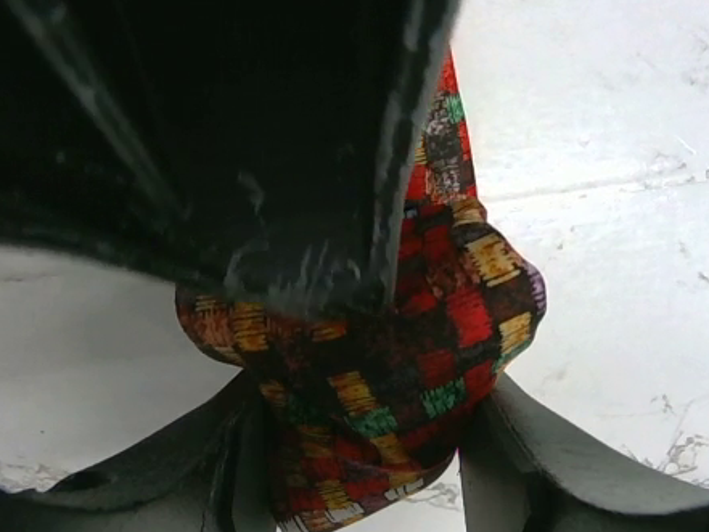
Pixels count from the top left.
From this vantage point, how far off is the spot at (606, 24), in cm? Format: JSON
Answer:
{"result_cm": 14}
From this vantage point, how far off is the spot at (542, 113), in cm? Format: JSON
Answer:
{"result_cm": 14}
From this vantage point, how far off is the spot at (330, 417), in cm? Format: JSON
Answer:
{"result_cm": 10}
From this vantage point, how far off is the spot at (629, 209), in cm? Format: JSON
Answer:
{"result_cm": 15}
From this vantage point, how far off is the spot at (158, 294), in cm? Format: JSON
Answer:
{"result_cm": 15}
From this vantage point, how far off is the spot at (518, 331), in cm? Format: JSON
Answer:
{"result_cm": 10}
